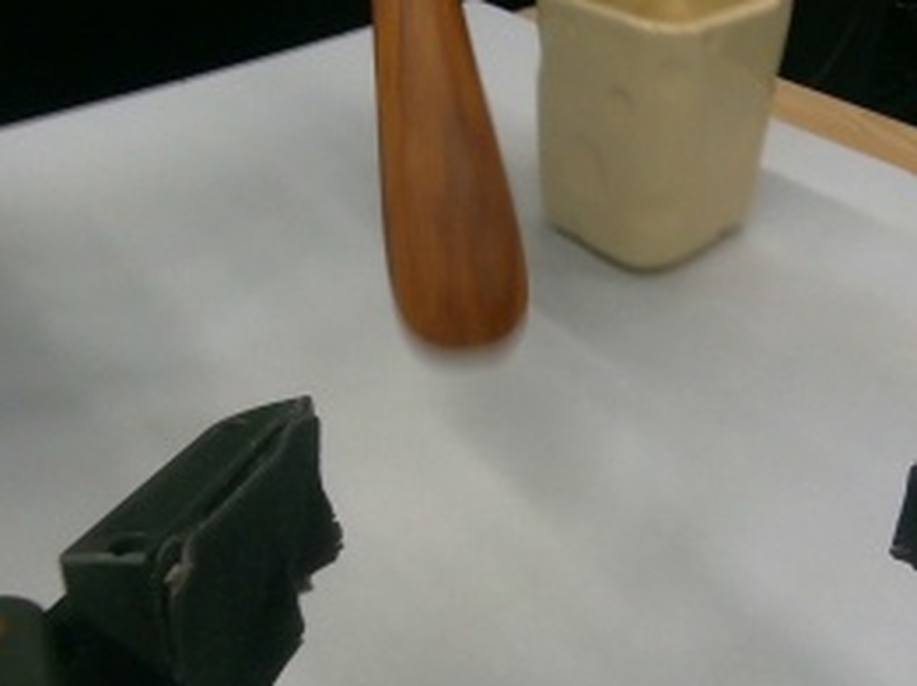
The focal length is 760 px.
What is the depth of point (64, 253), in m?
0.370
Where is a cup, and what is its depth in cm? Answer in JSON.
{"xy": [663, 50], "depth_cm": 27.3}
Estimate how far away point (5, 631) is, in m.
0.061
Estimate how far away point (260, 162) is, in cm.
43.2
